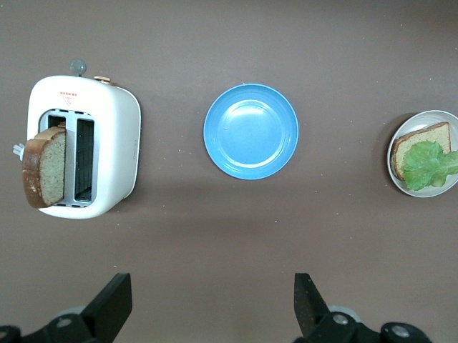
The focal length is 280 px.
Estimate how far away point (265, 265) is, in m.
0.658
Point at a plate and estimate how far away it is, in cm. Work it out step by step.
Location: (250, 125)
Opposite edges: (217, 98), (284, 165)
Size in the image = √((284 − 217)² + (165 − 98)²) = 95 px
Actual size ≈ 19.7 cm
Depth = focal length × actual size ÷ size in the image = 280 × 19.7 ÷ 95 = 58.1 cm
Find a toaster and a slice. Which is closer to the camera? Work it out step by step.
Toaster: pixel (101, 114), depth ≈ 41.6 cm
Slice: pixel (44, 160), depth ≈ 36.2 cm
Compare the depths: 36.2 < 41.6
Closer: slice
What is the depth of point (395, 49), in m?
0.593
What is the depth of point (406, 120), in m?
0.624
